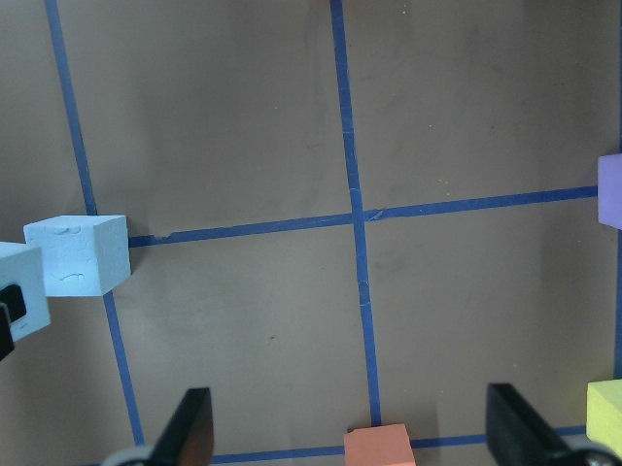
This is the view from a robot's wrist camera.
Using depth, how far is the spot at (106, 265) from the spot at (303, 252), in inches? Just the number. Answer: 6.7
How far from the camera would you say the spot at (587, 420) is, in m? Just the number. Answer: 0.442
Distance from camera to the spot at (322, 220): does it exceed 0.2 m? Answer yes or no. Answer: yes
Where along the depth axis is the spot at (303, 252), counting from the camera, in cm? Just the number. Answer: 42.2
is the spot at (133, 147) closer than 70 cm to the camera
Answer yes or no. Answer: yes
